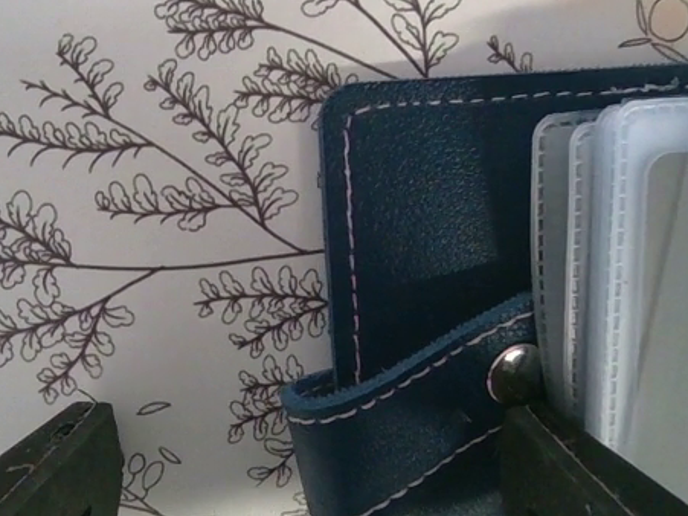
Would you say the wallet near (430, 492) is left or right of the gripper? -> right
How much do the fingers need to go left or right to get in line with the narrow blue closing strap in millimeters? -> right by 9
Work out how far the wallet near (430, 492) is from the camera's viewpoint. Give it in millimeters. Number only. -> 95
